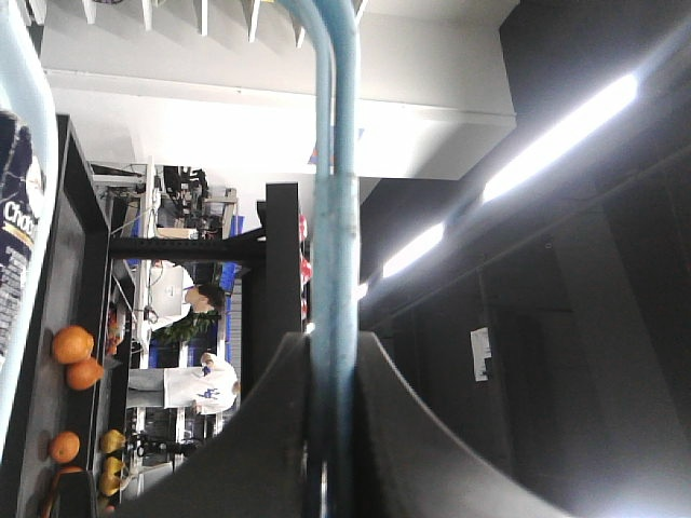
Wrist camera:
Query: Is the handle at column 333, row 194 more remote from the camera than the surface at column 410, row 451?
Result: yes
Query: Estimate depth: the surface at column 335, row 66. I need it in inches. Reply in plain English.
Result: Roughly 4.0 inches from the viewpoint.
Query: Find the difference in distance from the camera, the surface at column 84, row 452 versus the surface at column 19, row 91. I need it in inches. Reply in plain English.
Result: 48.2 inches behind.
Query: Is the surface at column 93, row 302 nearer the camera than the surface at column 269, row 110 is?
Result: yes
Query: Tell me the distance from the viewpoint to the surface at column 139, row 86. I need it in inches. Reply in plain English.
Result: Close to 123.0 inches.
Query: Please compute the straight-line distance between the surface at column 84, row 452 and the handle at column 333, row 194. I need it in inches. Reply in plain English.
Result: Best guess: 66.7 inches.
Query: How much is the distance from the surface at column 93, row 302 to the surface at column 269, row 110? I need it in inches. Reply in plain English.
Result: I'd say 76.9 inches.
